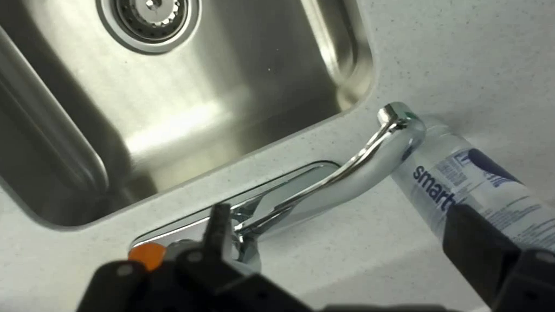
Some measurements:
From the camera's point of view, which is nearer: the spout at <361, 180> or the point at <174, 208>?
The spout at <361, 180>.

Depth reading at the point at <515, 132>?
43.0 centimetres.

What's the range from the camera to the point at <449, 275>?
51.4 centimetres.

